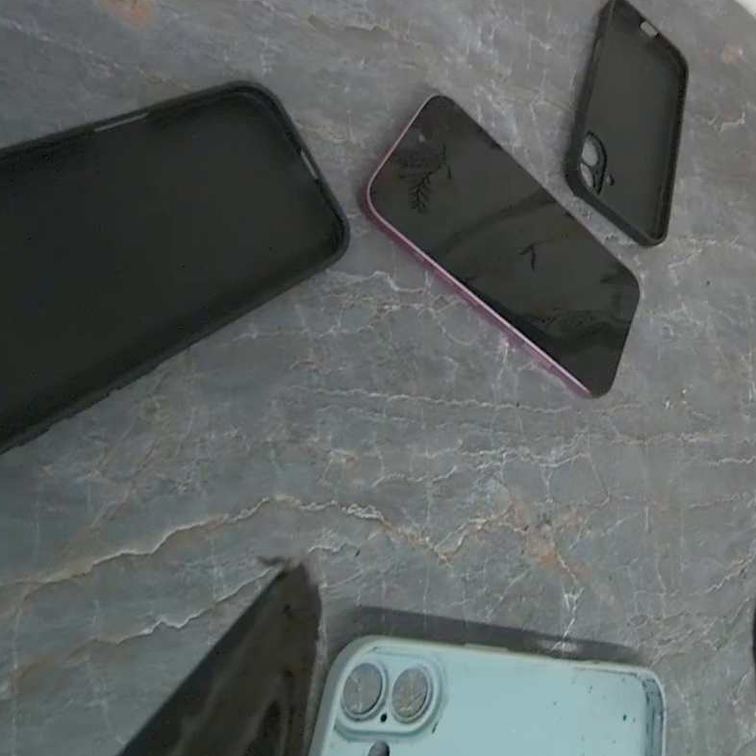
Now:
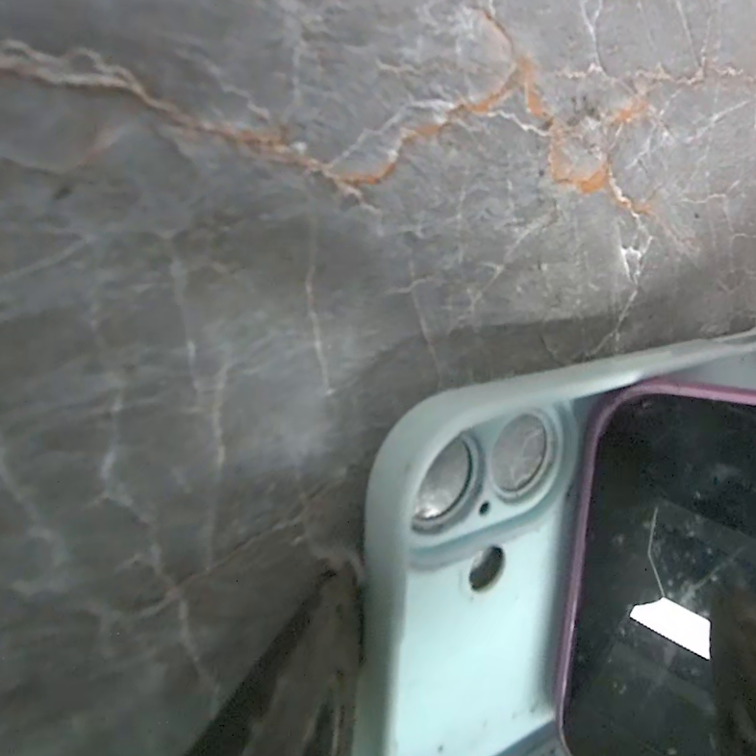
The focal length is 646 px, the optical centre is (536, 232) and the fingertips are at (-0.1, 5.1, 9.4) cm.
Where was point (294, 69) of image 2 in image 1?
[428, 508]
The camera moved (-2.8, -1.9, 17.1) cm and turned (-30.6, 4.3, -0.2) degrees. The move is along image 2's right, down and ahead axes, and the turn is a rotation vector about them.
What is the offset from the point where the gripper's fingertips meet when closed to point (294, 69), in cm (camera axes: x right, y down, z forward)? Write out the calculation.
In image 1: (428, 508)
Lens distortion: small
Corrected for the turn = (428, 508) rotated by (30.6, -4.3, 0.2) degrees = (386, 148)
Shift in x = 386 - 294 = 92 px
Pixels from centre = 386 - 536 = -150 px
Depth = (focal length * move right - pixels from centre * move ahead) / shift = (646 * (-2.8) - (-150) * 17.1) / 92 = (-1808.8 - (-2565)) / 92 = 756.2 / 92 = 8.2 cm
Right of the camera ~ -3.1 cm
Down from the camera ~ -1.9 cm
From the fingertips = (right, down, depth) - fingertips = (-3.1, -1.9, 8.2) - (-0.1, 5.1, 9.4) = (-3.0, -7.0, -1.2) cm
Between the fingers? no
